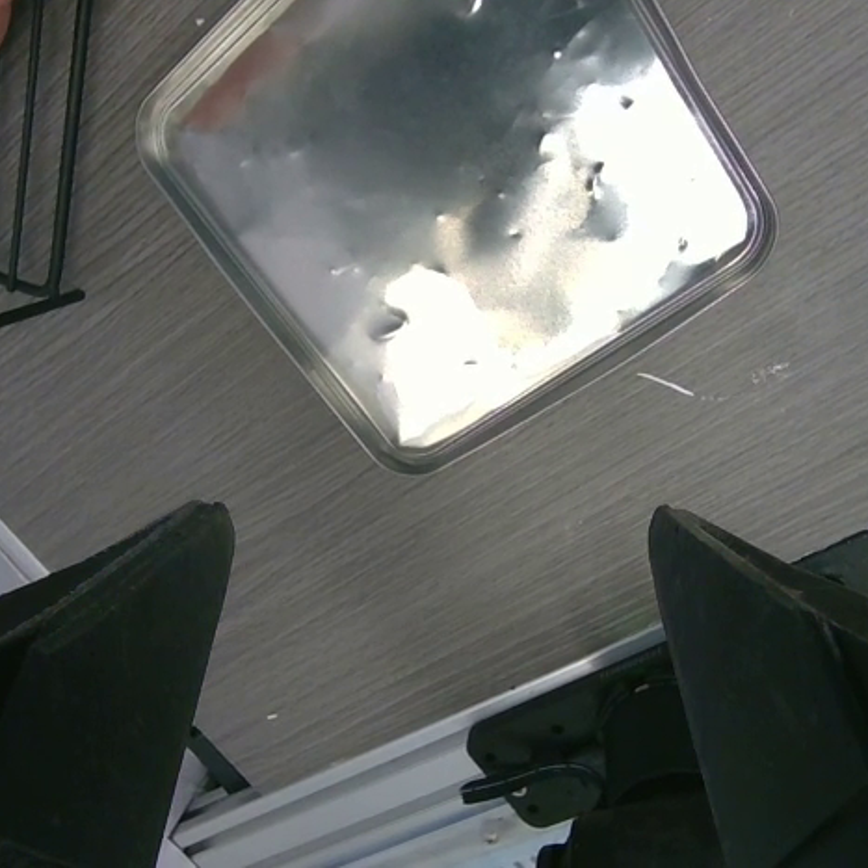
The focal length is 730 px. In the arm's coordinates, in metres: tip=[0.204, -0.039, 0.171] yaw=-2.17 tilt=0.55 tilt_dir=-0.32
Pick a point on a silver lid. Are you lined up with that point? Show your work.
Silver lid: at (473, 220)
Spot straight below the gripper: (508, 336)
Error right in the image: about -0.014 m
Error up in the image: about 0.046 m
Image right, in the arm's axes = (cos(yaw), sin(yaw)) = (cos(-2.17), sin(-2.17)) = (-0.564, -0.826)
Image up, in the arm's axes = (-sin(yaw), cos(yaw)) = (0.826, -0.564)
Move = error right * image right + error up * image up = -0.014 * (-0.564, -0.826) + 0.046 * (0.826, -0.564) = (0.046, -0.014) m
New position = tip + move = (0.204, -0.039) + (0.046, -0.014) = (0.250, -0.053) m
Distance to move = sqrt(0.046^2 + (-0.014)^2) = 0.048 m
Lined up (within 0.02 m)? 0.048 >= 0.02, so no
